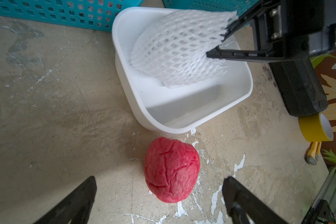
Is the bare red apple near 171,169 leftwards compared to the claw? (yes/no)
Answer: No
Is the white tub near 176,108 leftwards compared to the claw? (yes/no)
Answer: No
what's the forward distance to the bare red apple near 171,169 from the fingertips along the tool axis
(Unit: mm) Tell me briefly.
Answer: 36 mm.
